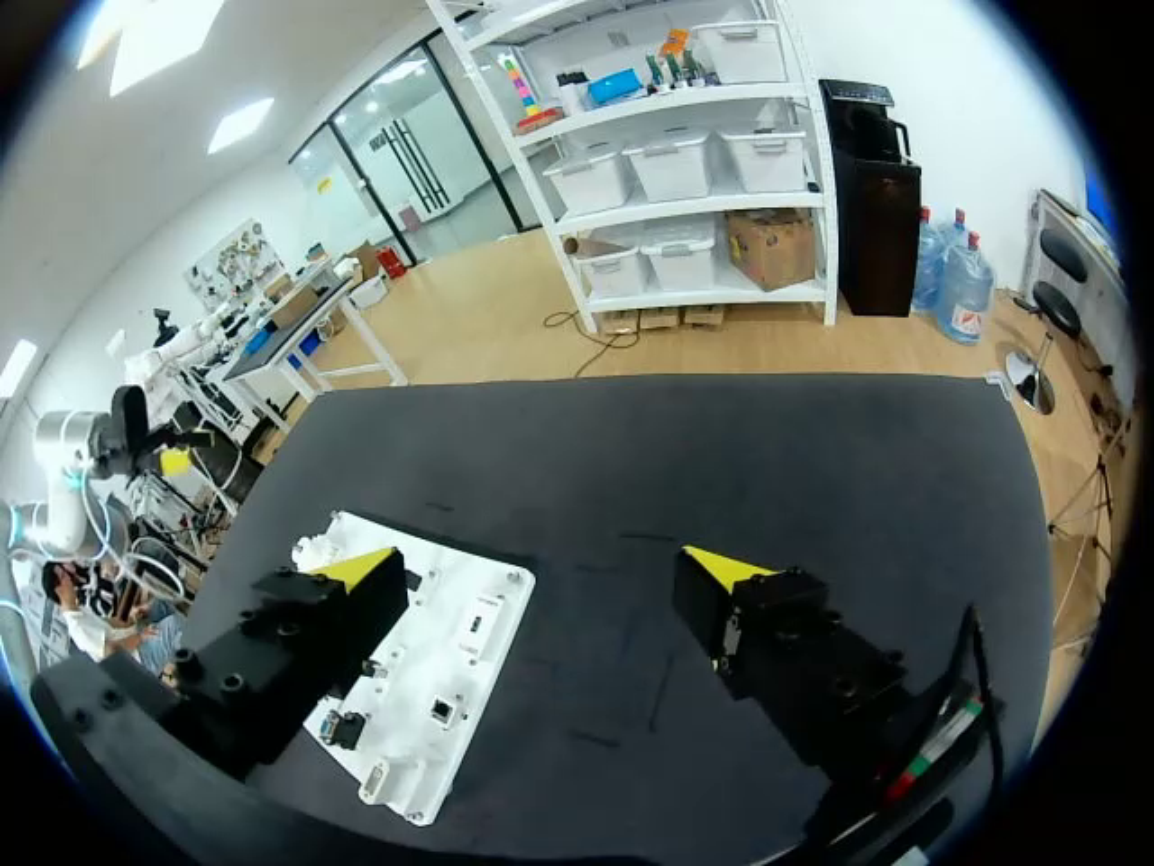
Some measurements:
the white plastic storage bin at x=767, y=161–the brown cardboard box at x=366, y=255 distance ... 3.575 m
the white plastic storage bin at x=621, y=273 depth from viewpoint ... 1.484 m
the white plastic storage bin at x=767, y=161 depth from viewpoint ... 0.884 m
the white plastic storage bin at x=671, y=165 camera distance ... 1.047 m
